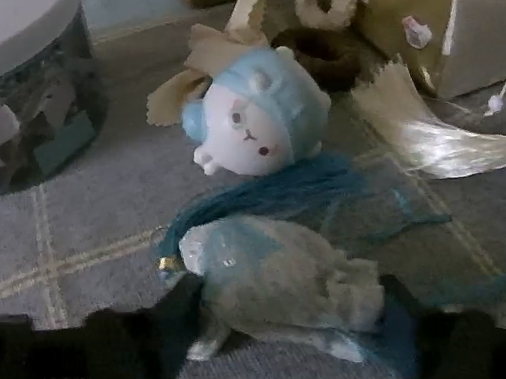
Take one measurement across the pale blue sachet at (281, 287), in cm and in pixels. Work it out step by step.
Real size: about 5.1 cm
Opposite edges: (203, 287), (384, 289)
Apparent size = sqrt((384 - 203)^2 + (289 - 287)^2) = 181 px
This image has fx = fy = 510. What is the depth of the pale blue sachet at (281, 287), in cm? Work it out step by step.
Distance from the camera = focal length * real size / apparent size = 510 * 5.1 / 181 = 14.4 cm
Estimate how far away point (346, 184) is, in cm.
20.1
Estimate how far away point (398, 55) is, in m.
0.247
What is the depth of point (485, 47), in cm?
22.5
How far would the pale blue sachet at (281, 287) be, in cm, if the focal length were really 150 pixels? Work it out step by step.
Distance from the camera = focal length * real size / apparent size = 150 * 5.1 / 181 = 4.2 cm
